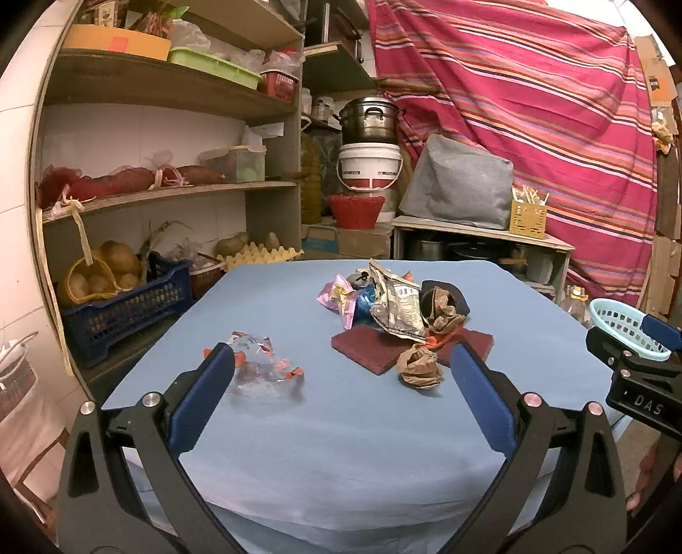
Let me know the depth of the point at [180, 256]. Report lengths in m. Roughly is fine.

0.64 m

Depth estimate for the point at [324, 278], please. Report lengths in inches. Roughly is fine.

23 in

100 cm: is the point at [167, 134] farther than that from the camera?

no

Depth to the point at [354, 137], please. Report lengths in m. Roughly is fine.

1.11 m

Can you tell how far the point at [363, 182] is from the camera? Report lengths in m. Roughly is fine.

1.16 m

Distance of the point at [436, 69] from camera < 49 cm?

no

